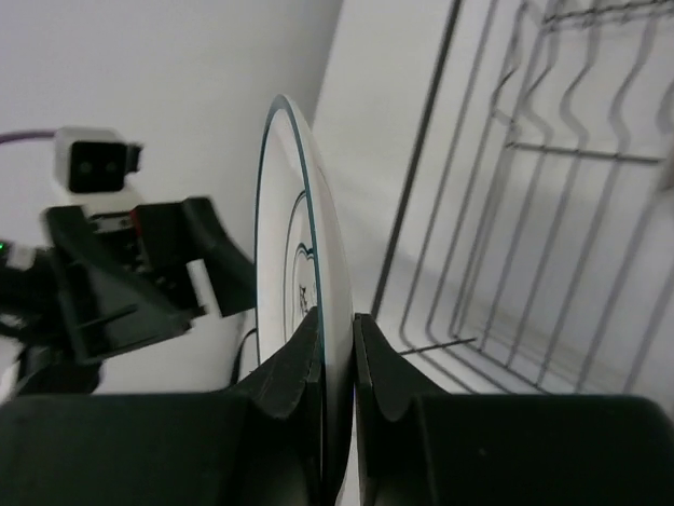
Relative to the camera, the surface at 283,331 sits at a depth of 239 millimeters.
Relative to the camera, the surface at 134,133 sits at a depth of 724 millimeters.
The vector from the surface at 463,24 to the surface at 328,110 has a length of 281 millimeters.
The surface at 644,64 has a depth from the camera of 318 millimeters.
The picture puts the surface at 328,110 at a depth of 708 millimeters.
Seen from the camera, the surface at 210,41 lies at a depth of 729 millimeters.
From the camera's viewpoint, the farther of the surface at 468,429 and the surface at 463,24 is the surface at 463,24.
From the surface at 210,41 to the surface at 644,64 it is 647 millimeters.
